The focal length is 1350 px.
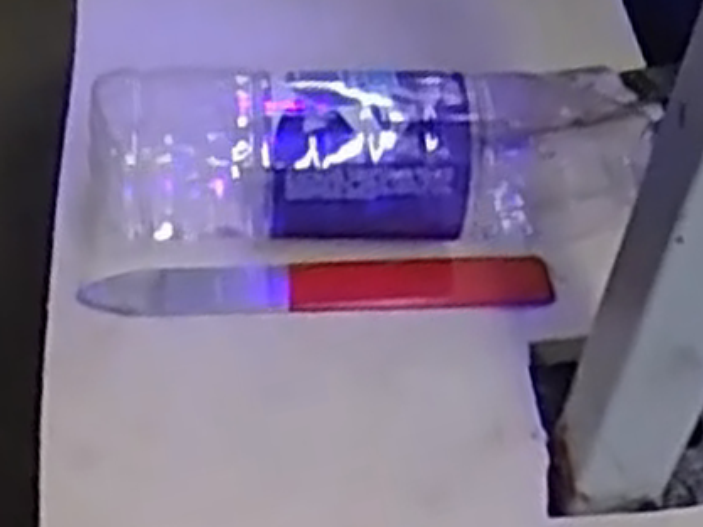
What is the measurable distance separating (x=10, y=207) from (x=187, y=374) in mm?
1090

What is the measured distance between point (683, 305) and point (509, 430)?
10.7 cm

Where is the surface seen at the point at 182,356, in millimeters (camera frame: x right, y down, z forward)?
(-59, 33, 469)

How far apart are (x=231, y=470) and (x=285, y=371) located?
4.7 centimetres

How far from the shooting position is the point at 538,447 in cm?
45.2

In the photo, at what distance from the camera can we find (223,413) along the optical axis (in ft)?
1.479

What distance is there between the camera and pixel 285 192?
0.468 metres

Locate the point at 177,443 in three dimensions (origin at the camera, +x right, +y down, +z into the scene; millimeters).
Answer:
(-57, 59, 440)

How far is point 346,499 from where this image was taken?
0.425 meters

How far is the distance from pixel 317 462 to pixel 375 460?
0.061 ft

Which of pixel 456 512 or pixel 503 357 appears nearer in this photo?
pixel 456 512

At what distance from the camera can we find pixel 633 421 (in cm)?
40.9

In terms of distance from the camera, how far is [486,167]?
48.7 centimetres

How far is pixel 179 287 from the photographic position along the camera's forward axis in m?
0.491

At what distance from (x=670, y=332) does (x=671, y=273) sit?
26 millimetres

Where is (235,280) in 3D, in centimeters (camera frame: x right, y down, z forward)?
(-4.3, 0.6, 49.1)

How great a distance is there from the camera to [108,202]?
498mm

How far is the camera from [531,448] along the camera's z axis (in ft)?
1.481

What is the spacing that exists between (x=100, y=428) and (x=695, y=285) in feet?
0.659
